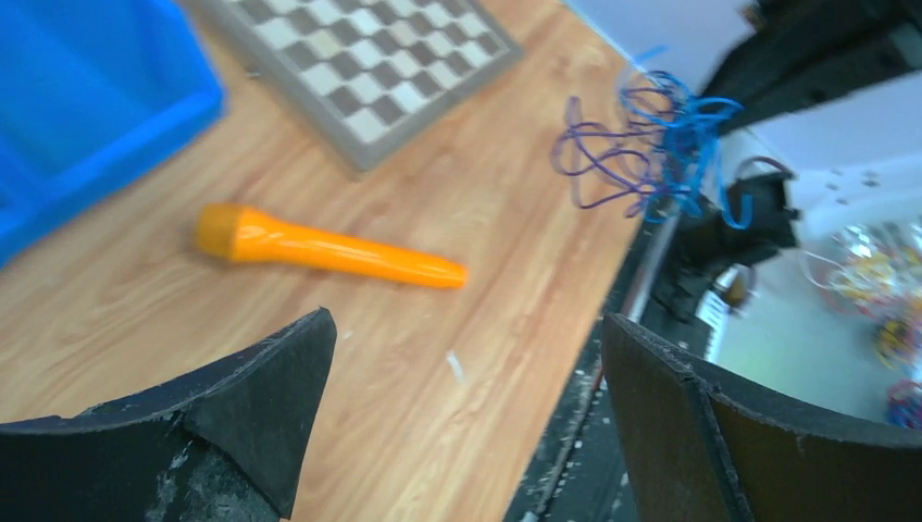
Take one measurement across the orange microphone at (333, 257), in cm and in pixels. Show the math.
True span ≈ 22.4 cm
Opposite edges: (198, 224), (455, 288)
Span in pixels = √((455 − 198)² + (288 − 224)²) = 265 px
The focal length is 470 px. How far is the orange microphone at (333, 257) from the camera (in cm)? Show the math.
Distance from the camera = focal length × true span / span in pixels = 470 × 22.4 / 265 = 39.7 cm
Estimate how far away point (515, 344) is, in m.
0.486
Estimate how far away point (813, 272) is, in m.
0.721
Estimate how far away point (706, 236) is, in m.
0.572
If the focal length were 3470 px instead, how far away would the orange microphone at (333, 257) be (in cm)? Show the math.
Distance from the camera = focal length × true span / span in pixels = 3470 × 22.4 / 265 = 293.3 cm
